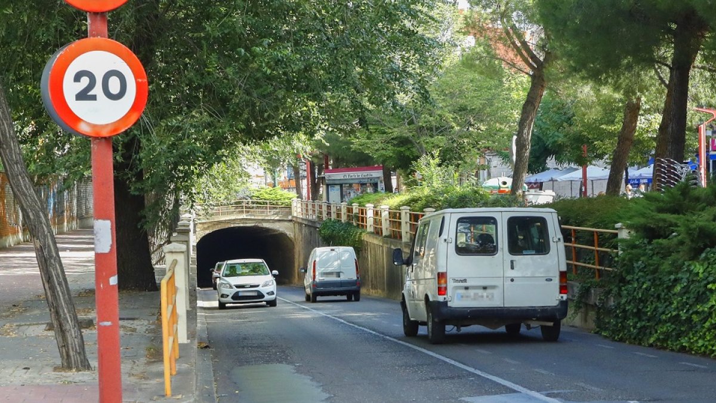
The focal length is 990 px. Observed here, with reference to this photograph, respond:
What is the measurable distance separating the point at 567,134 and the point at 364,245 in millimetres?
16791

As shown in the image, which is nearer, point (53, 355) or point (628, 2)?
point (53, 355)

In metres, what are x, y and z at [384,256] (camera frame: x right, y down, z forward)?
(0.95, 1.96, 35.56)

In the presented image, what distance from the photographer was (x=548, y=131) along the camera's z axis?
55500mm

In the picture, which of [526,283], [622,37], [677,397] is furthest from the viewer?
[622,37]

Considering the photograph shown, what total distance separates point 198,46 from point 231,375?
24.3 ft

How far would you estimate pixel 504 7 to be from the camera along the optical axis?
2841 centimetres

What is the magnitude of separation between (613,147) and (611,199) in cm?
2688

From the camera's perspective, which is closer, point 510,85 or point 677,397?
point 677,397

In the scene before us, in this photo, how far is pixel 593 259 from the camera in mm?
17797

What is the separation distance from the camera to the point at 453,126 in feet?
154

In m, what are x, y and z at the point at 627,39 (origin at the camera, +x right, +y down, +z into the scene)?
(5.24, -3.16, 19.33)

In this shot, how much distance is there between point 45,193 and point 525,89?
89.4 ft

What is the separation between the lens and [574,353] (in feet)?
41.9

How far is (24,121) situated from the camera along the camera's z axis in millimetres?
18172

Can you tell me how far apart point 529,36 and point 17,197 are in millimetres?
21118

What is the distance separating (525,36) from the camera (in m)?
28.8

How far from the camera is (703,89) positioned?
2344 cm

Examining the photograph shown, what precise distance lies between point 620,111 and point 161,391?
105ft

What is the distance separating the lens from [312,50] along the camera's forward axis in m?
15.8

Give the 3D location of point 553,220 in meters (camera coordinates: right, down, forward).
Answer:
(2.78, 0.26, 14.13)

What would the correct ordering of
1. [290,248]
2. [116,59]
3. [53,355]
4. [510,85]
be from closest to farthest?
1. [116,59]
2. [53,355]
3. [510,85]
4. [290,248]
